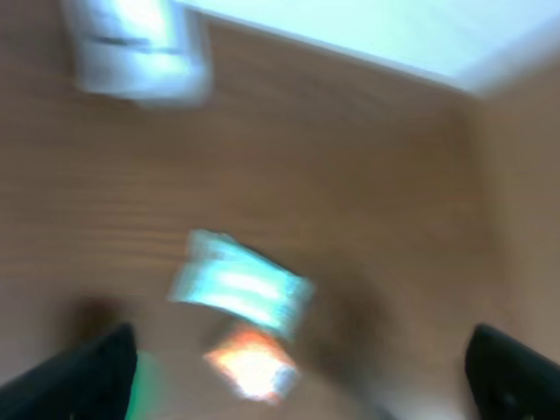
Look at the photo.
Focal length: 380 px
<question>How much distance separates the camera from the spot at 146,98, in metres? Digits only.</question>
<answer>0.466</answer>
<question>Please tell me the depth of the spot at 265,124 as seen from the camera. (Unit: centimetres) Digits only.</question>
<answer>55.8</answer>
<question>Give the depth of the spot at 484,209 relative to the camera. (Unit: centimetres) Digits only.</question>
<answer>84.6</answer>
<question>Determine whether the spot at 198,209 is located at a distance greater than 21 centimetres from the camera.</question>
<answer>Yes</answer>
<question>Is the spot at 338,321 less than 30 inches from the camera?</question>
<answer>Yes</answer>
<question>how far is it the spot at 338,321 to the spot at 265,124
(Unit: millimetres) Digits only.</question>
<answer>306</answer>
